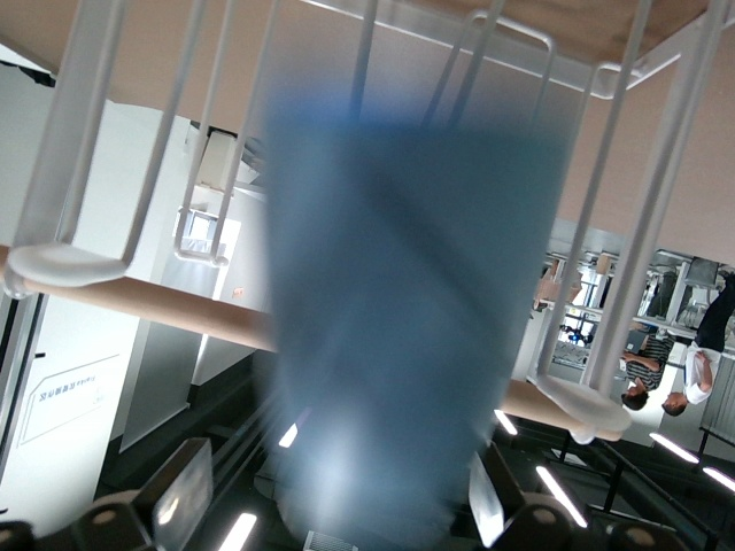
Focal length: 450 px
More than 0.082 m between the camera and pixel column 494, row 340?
Yes

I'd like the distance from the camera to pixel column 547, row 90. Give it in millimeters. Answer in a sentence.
Measured from the camera, pixel column 547, row 90 is 246 mm away.

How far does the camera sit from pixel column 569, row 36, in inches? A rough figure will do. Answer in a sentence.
From the viewpoint of this photo, pixel column 569, row 36 is 8 in away.

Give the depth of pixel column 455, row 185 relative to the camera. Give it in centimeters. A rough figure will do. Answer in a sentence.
Seen from the camera, pixel column 455, row 185 lies at a depth of 13 cm.

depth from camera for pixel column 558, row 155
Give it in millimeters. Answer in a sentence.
The z-distance from the camera to pixel column 558, row 155 is 129 mm.

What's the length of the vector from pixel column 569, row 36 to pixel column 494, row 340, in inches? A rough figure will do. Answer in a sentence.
In the real scene, pixel column 569, row 36 and pixel column 494, row 340 are separated by 6 in, point to point.

